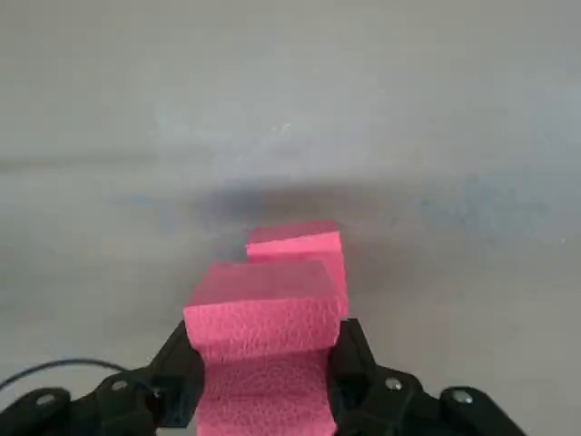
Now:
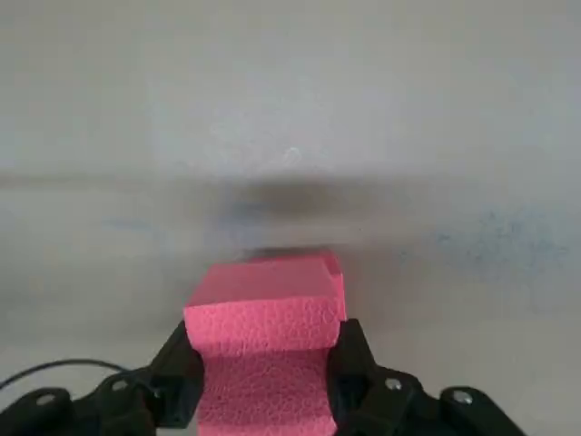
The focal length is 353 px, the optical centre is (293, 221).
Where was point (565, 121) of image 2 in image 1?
[532, 92]
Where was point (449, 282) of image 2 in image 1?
[436, 244]
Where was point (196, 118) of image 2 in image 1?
[197, 102]
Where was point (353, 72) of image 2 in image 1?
[339, 54]
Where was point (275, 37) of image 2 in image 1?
[267, 25]
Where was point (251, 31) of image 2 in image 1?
[244, 20]
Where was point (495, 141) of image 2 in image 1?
[470, 113]
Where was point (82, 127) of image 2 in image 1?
[91, 115]
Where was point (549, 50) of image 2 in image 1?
[514, 29]
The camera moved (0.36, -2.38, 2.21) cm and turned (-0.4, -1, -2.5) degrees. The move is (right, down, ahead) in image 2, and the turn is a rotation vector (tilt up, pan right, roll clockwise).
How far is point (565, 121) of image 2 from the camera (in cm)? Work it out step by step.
In image 1: (532, 92)
Lens distortion: small
Without the rotation = (532, 92) rotated by (0.4, 1, 2.5) degrees = (547, 98)
Disparity in y = 98 − 121 = -23 px
Pixels from centre = 98 − 221 = -123 px
Depth = (focal length × move down − pixels from centre × move ahead) ÷ disparity = (353 × (-2.38) − (-123) × 2.21) ÷ (-23) = (-840.14 − (-271.83)) ÷ (-23) = -568.31 ÷ (-23) = 24.7 cm
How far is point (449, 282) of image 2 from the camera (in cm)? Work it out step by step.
In image 1: (436, 244)
Lens distortion: small
Without the rotation = (436, 244) rotated by (0.4, 1, 2.5) degrees = (442, 248)
Disparity in y = 248 − 282 = -34 px
Pixels from centre = 248 − 221 = 27 px
Depth = (focal length × move down − pixels from centre × move ahead) ÷ disparity = (353 × (-2.38) − 27 × 2.21) ÷ (-34) = (-840.14 − 59.67) ÷ (-34) = -899.81 ÷ (-34) = 26.5 cm
